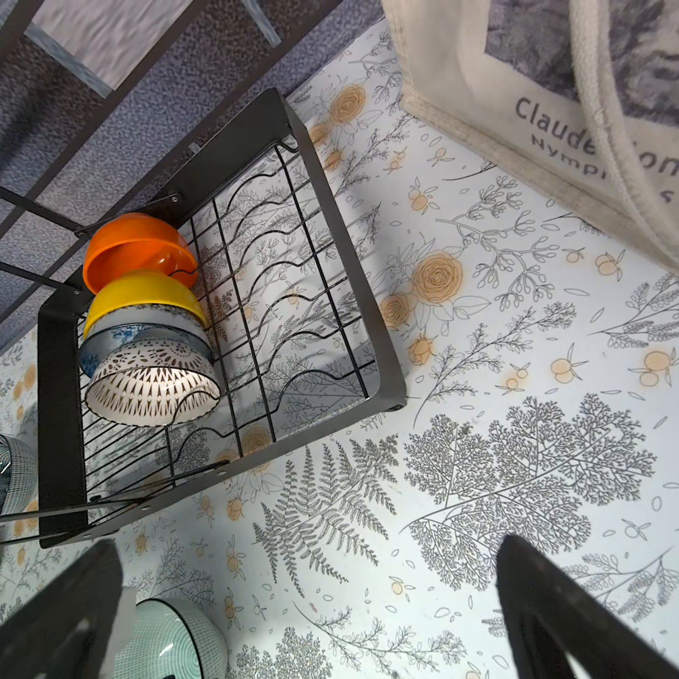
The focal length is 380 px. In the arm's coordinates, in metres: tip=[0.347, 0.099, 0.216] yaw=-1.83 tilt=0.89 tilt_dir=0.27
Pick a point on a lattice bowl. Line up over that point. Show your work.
Lattice bowl: pixel (151, 382)
Going straight down, the gripper lands at: (465, 494)
Offset right in the picture ~ -0.287 m
Offset up in the picture ~ 0.089 m
Picture right, in the arm's axes = (cos(yaw), sin(yaw)) = (cos(-1.83), sin(-1.83)) = (-0.256, -0.967)
Picture up, in the arm's axes = (-sin(yaw), cos(yaw)) = (0.967, -0.256)
Move = offset right * picture right + offset up * picture up = -0.287 * (-0.256, -0.967) + 0.089 * (0.967, -0.256) = (0.160, 0.255) m
Target = tip + move = (0.347, 0.099) + (0.160, 0.255) = (0.507, 0.354) m
Distance to move = sqrt(0.160**2 + 0.255**2) = 0.301 m
Lined up before moving (within 0.02 m)? 0.301 >= 0.02, so no
